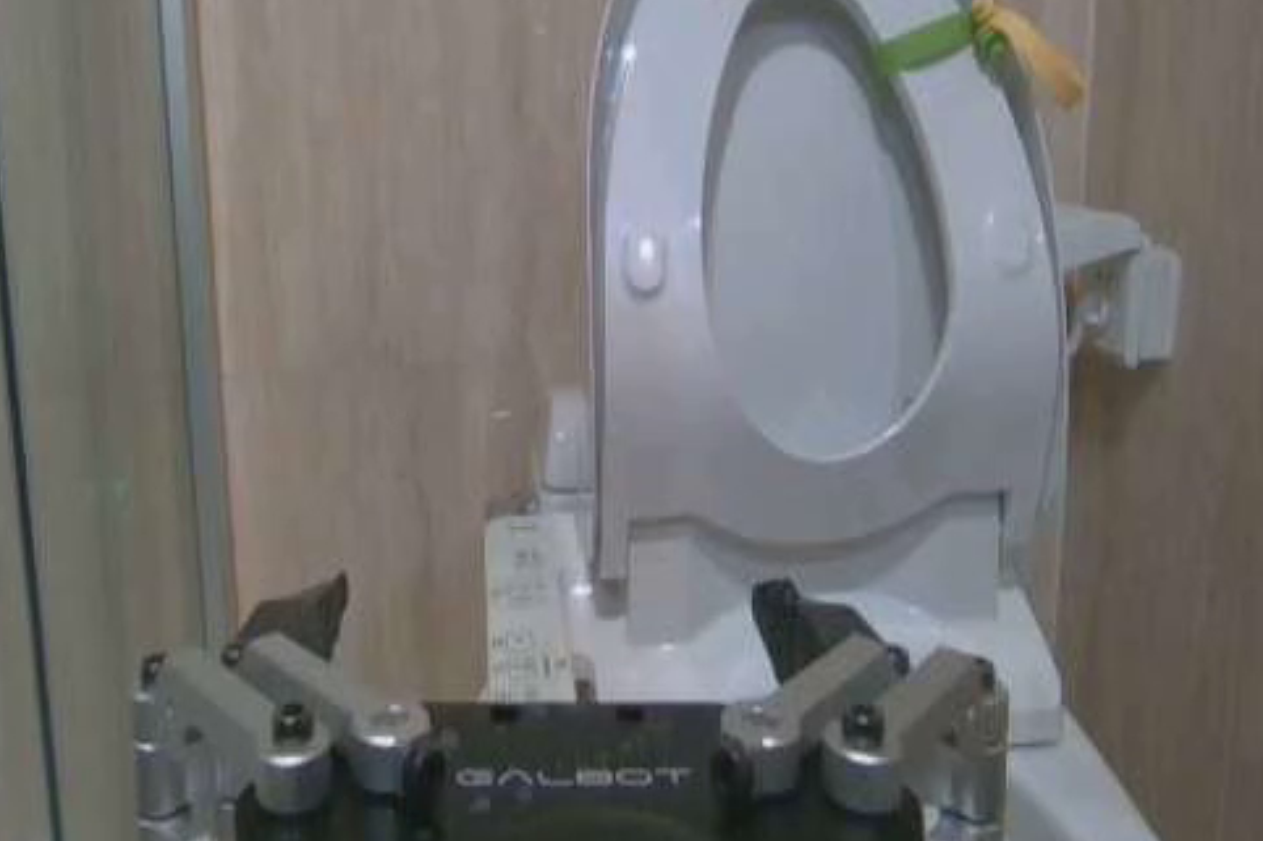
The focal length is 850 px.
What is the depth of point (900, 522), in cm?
68.6
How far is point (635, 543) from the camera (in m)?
0.690
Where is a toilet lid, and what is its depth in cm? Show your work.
Position in the image: (829, 315)
Edge pixels: (591, 206), (1050, 194)
Apparent span = √((1050 - 591)² + (206 - 194)²) = 459 px
Physical span ≈ 36.0 cm
Depth = focal length · physical span / apparent span = 850 · 36.0 / 459 = 66.7 cm
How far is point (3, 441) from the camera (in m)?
0.621
